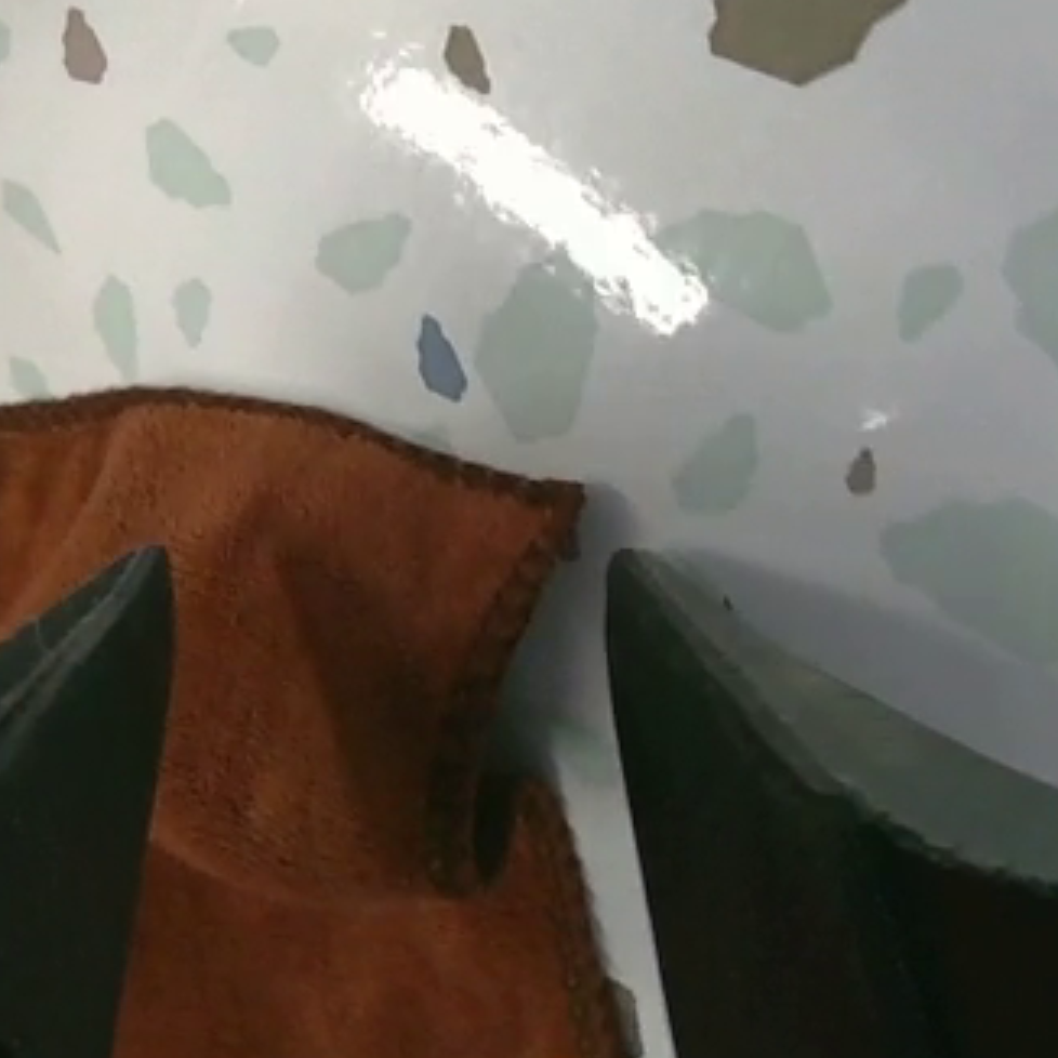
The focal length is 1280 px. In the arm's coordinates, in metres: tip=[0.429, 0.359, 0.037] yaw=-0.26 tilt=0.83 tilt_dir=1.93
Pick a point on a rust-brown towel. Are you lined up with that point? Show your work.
Rust-brown towel: pixel (368, 1004)
Spot straight below the gripper: (451, 544)
Gap right in the image ≈ -0.020 m
Gap up in the image ≈ -0.080 m
Image right, in the arm's axes = (cos(yaw), sin(yaw)) = (cos(-0.26), sin(-0.26)) = (0.966, -0.257)
Image up, in the arm's axes = (-sin(yaw), cos(yaw)) = (0.257, 0.966)
Move = gap right · image right + gap up · image up = -0.020 · (0.966, -0.257) + (-0.080) · (0.257, 0.966) = (-0.040, -0.072) m
New position = tip + move = (0.429, 0.359) + (-0.040, -0.072) = (0.389, 0.287) m
Length of the move = √((-0.040)² + (-0.072)²) = 0.082 m
Lined up (within 0.02 m)? 0.082 ≥ 0.02, so no
